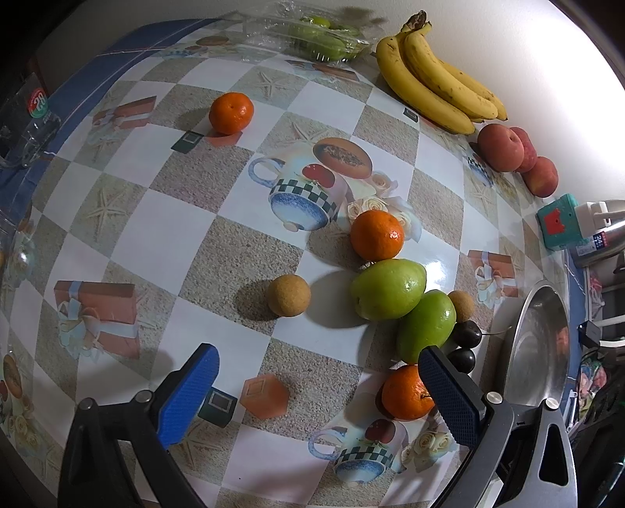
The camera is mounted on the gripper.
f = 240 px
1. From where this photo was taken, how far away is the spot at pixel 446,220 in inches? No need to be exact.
Approx. 8 inches.
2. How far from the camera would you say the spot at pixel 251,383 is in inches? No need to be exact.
Approx. 5 inches.
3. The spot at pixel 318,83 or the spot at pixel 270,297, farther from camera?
The spot at pixel 318,83.
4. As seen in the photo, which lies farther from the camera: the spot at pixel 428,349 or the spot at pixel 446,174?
The spot at pixel 446,174.
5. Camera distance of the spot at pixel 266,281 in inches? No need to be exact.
Approx. 6 inches.
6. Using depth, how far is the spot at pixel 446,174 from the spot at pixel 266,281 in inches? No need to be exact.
Approx. 8 inches.
